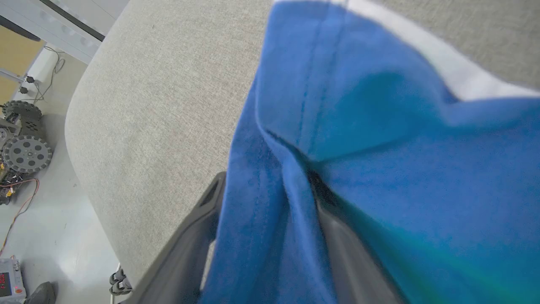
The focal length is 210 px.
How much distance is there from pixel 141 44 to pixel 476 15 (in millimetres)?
287

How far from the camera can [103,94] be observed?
0.787ft

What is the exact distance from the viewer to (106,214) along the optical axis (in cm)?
18.6

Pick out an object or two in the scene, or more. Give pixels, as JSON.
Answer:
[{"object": "grey box", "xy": [9, 282]}]

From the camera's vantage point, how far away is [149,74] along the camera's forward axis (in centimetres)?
20.6

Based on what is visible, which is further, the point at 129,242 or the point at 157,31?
the point at 157,31

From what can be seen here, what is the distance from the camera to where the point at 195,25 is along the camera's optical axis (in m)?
0.20

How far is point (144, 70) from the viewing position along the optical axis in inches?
8.34

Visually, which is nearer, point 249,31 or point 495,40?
point 495,40

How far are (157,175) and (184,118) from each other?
1.96 inches

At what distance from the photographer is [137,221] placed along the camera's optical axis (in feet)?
0.54

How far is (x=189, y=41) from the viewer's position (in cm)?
19.1

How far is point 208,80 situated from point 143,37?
0.14m

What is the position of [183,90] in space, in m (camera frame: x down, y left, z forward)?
(-0.051, 0.072, 0.175)

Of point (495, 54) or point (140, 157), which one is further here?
point (140, 157)

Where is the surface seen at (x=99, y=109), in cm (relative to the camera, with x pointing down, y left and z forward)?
(-4.7, 19.5, 23.4)

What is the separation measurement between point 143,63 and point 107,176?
4.74 inches

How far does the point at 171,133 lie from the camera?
6.58 inches
